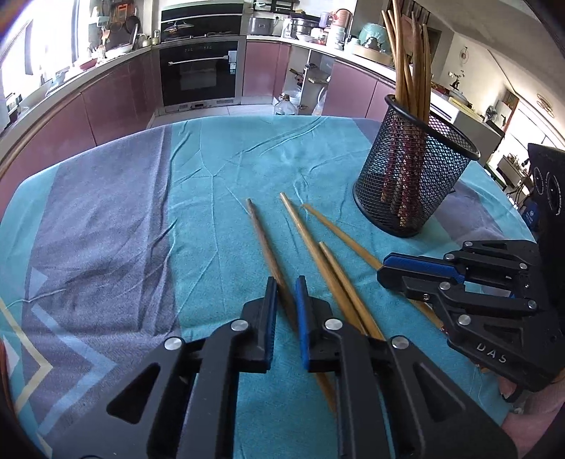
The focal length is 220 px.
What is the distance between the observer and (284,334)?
107mm

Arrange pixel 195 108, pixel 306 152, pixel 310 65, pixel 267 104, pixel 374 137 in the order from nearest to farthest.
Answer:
pixel 306 152
pixel 374 137
pixel 310 65
pixel 195 108
pixel 267 104

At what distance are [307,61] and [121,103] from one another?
4.190ft

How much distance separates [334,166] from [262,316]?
16.7 centimetres

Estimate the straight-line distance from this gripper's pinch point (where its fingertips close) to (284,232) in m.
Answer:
0.037

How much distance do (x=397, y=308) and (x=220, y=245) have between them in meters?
0.123

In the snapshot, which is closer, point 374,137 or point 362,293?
point 362,293

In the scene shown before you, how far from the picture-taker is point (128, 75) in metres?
0.894

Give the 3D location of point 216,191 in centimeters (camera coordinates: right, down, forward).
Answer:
(-5.2, -2.9, 16.5)

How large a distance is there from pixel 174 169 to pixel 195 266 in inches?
3.98

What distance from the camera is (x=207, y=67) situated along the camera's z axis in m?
1.519

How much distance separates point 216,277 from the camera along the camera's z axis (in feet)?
0.399

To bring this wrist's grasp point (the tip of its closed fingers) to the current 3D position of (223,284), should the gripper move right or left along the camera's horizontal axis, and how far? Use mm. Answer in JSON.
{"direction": "left", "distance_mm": 34}

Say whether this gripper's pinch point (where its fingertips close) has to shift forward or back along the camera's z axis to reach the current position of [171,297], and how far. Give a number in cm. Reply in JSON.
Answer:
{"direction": "back", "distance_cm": 2.2}

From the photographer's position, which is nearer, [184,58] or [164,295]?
[164,295]

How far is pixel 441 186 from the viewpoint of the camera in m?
0.123

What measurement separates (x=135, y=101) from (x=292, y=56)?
1310 mm

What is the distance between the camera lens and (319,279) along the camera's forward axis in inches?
5.16

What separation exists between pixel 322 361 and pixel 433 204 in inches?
5.50

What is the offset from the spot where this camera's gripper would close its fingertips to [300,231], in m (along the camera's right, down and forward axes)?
(0.012, -0.032, 0.020)

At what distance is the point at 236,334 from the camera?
0.237 ft

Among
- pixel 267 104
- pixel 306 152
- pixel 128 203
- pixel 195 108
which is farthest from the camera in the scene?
pixel 267 104

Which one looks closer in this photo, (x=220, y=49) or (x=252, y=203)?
(x=252, y=203)

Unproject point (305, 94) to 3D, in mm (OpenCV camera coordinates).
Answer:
(170, -1000, 1418)

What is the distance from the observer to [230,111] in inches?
72.03

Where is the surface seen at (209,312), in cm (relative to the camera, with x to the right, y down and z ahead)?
(-4.0, 4.6, 10.8)

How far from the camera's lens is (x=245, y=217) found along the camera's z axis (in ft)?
0.501
